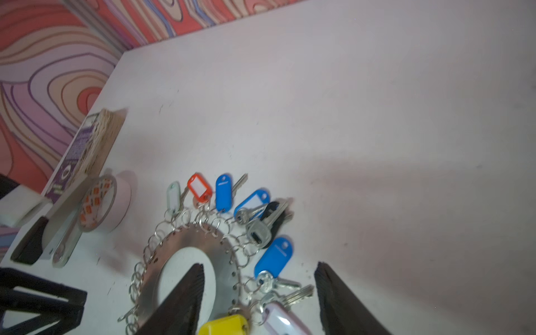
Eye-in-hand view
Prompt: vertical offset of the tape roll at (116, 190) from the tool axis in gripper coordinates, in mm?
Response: Move 77 millimetres down.

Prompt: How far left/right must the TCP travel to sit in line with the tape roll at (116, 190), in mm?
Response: Best guess: 220 millimetres to the left.

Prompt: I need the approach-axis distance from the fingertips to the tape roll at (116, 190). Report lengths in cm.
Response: About 19.0 centimetres.

